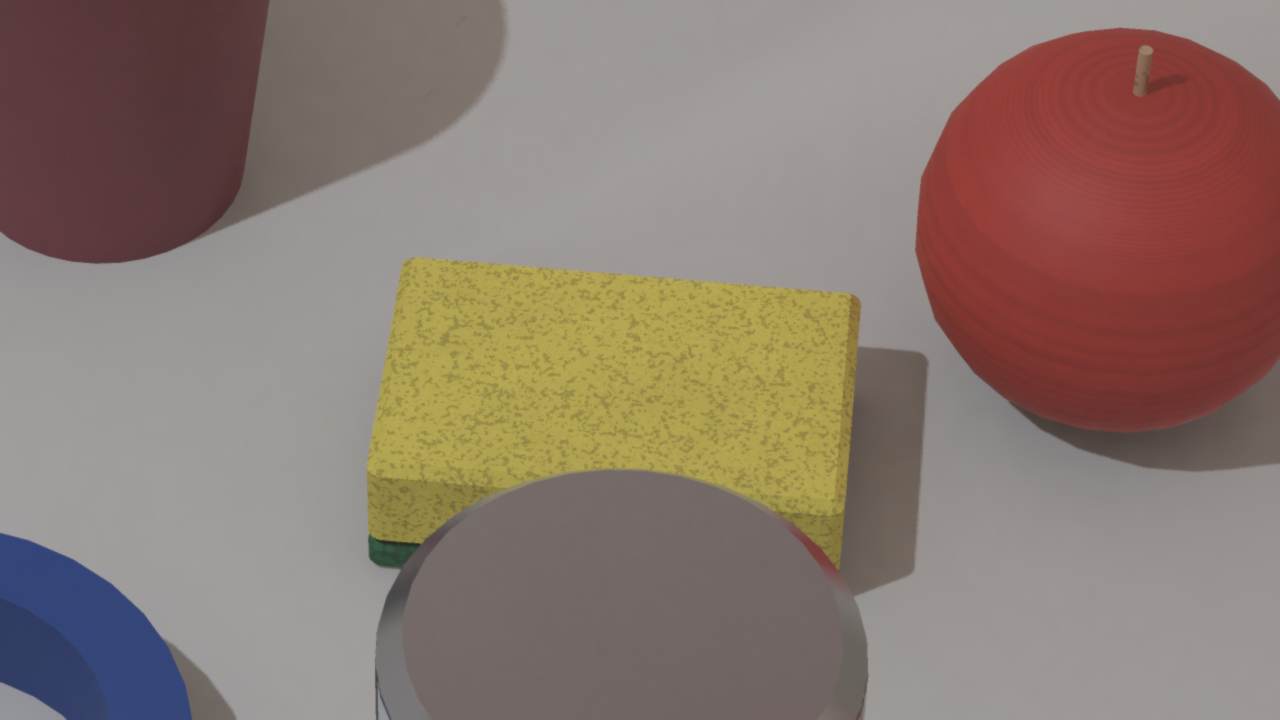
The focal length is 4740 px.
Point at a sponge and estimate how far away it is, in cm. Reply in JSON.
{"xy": [607, 391], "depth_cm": 85.7}
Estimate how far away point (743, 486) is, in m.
0.84
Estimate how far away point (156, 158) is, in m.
0.89
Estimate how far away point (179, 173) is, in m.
0.90
